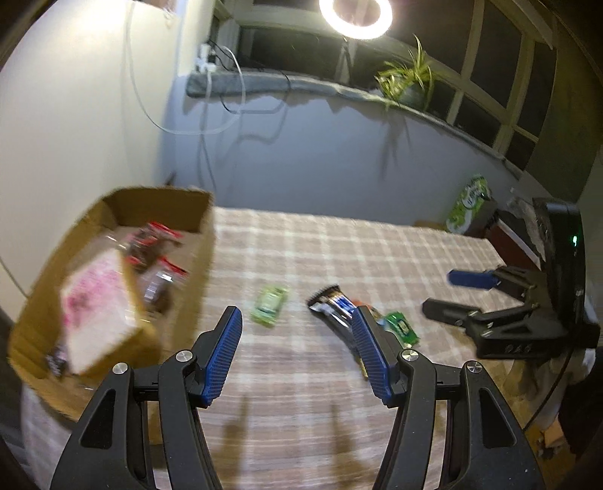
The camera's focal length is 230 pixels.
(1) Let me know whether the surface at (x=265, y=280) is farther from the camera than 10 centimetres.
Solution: yes
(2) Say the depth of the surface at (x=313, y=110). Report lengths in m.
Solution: 0.597 metres or so.
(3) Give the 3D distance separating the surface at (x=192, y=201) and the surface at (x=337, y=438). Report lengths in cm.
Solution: About 29.1 centimetres apart.
